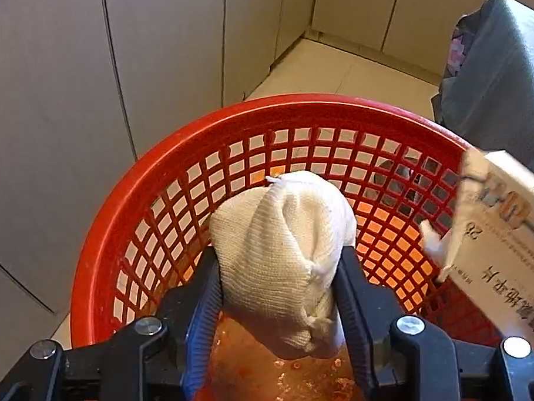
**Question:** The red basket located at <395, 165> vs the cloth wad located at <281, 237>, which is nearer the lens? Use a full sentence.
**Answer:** The nearer to the camera, of the red basket located at <395, 165> and the cloth wad located at <281, 237>, is the cloth wad.

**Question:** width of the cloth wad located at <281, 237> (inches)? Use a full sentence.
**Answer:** Side to side, the width of the cloth wad located at <281, 237> is about 1.4 inches.

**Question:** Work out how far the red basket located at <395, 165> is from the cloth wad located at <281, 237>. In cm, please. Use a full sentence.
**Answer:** Between the red basket located at <395, 165> and the cloth wad located at <281, 237>, the distance is 11.8 centimeters.

